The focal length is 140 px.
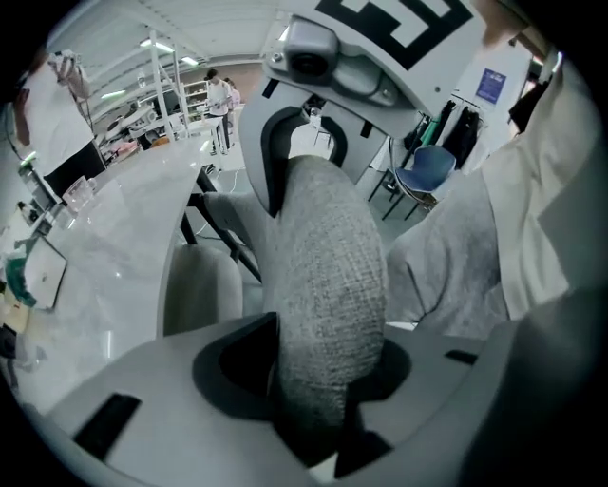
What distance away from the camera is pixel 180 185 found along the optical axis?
17.1cm

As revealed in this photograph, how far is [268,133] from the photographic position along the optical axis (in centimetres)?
9.7

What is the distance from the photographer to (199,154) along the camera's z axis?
0.233m

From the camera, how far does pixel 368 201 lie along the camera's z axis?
148.1 centimetres

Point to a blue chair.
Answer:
(427, 171)

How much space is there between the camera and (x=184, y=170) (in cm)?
19.5

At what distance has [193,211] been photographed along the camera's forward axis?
110.0cm
